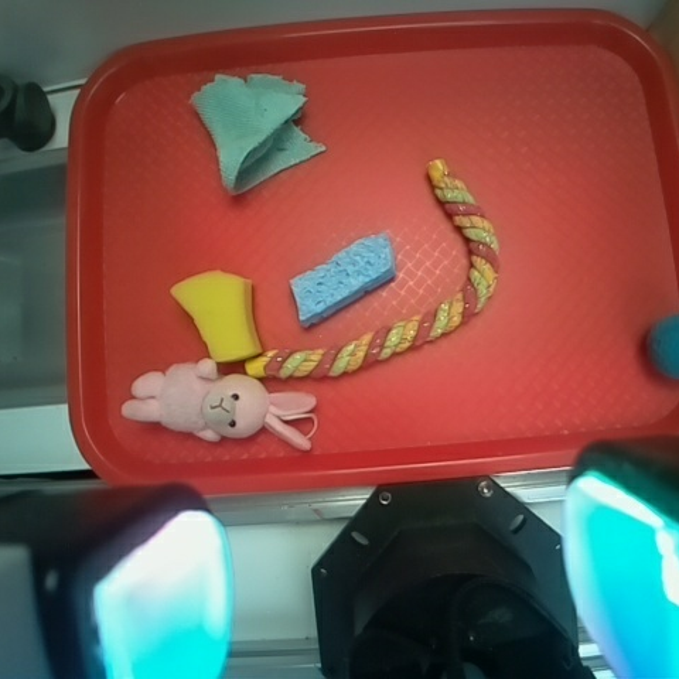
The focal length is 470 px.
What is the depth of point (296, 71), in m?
0.298
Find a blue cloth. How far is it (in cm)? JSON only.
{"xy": [256, 128], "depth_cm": 28.0}
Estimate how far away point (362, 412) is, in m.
0.279
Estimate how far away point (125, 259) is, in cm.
28.7
